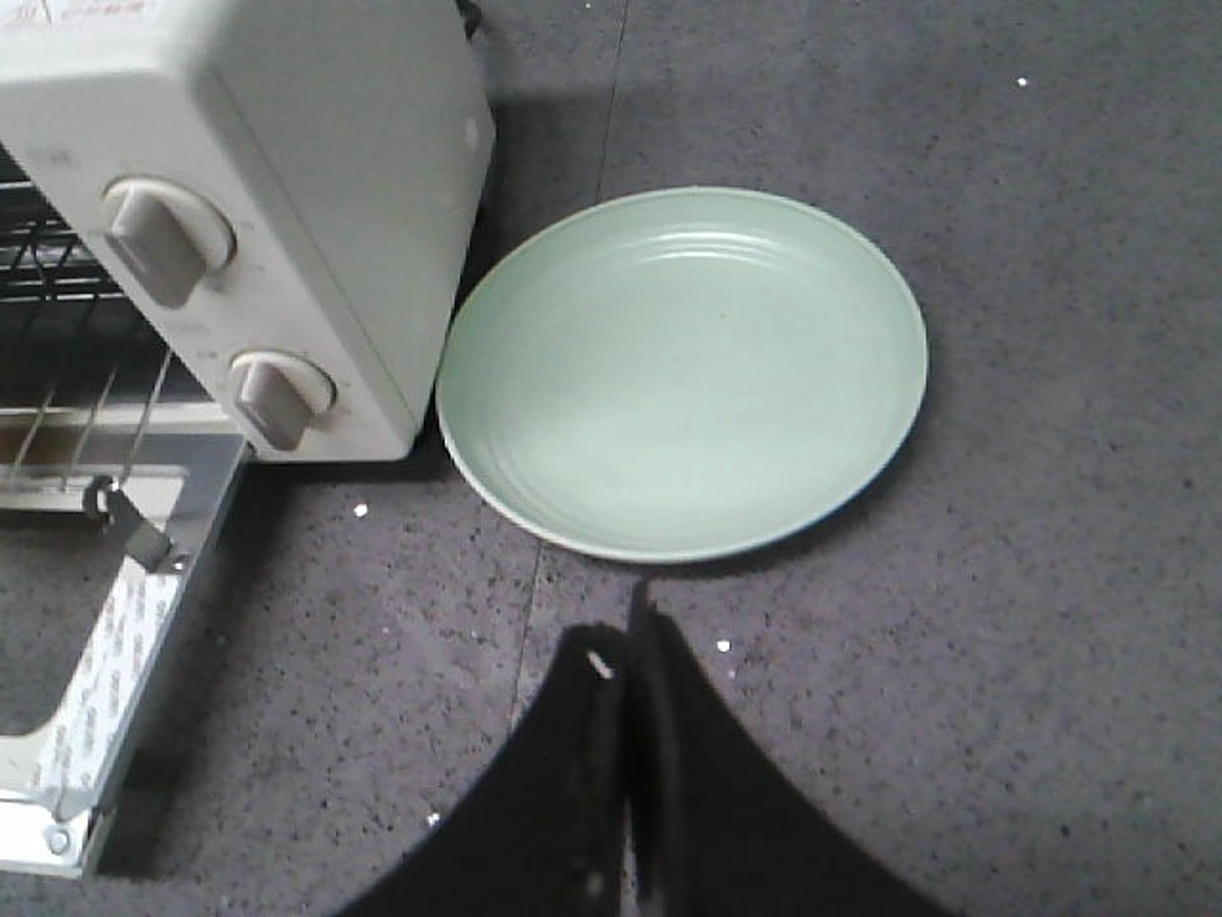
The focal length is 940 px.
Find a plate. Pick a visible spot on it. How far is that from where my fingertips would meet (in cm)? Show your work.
Where the fingertips would meet: at (629, 694), depth ≈ 11.7 cm
Plate: at (690, 367), depth ≈ 40.5 cm
Forward = object depth - fingertip depth = 40.5 - 11.7 = 28.8 cm
Right of the fingertips ≈ 3.4 cm
Down from the fingertips ≈ -6.2 cm
Straight-line distance = √(forward² + right² + down²) = √(28.8² + 3.4² + (-6.2)²) = 29.7 cm
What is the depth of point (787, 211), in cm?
41.9
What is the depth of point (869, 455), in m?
0.346
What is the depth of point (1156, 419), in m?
0.360
